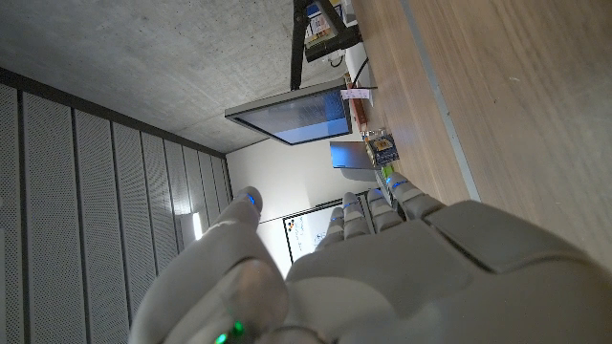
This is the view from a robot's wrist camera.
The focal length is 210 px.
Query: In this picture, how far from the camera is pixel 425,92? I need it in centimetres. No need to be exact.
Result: 29
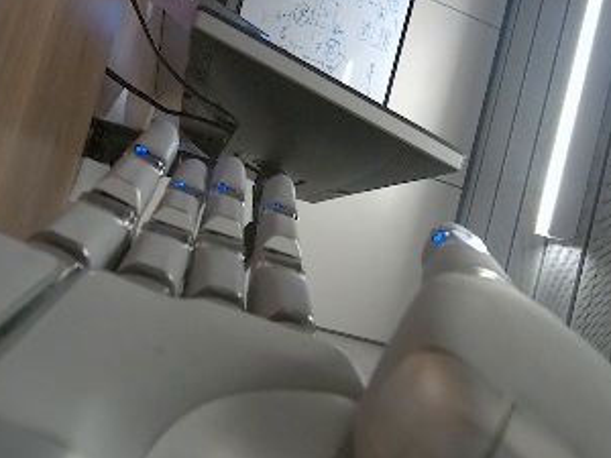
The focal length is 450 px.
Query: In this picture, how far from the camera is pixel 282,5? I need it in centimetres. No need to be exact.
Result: 188
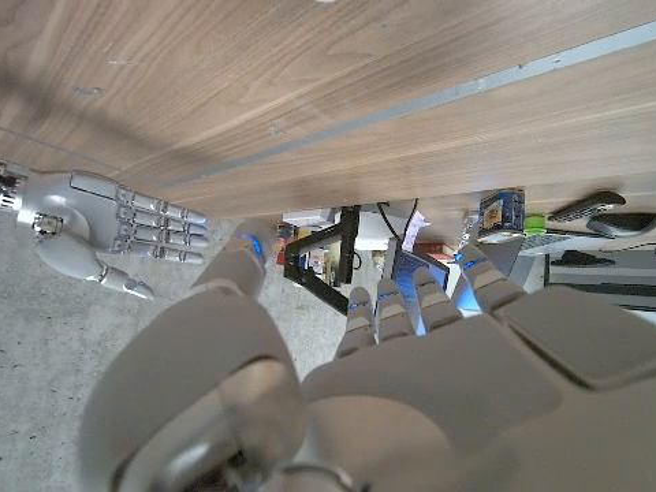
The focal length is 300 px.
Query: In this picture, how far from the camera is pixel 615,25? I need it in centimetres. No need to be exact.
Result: 22
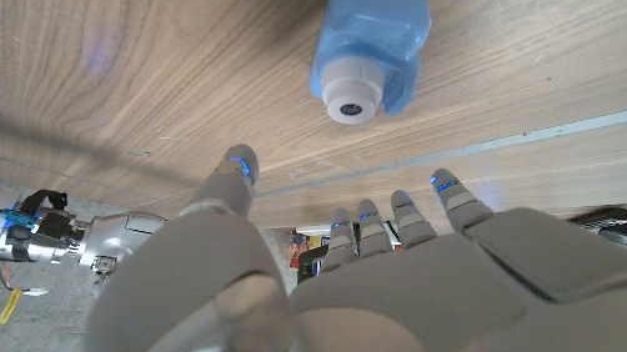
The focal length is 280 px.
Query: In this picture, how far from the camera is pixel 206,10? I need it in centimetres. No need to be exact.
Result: 17
